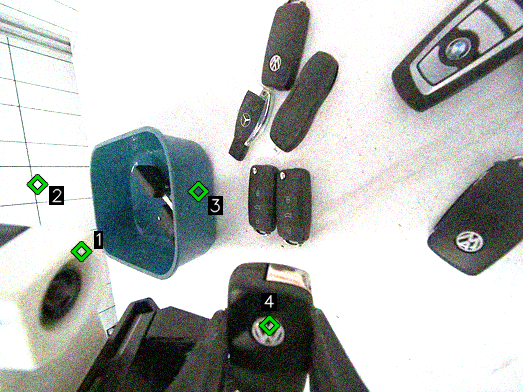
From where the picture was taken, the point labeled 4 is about 81 mm away.
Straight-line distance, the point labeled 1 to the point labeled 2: 645 mm.
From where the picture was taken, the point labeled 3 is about 260 mm away.
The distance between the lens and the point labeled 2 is 536 mm.
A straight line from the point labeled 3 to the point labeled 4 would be 201 mm long.
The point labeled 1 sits 85 mm from the camera.
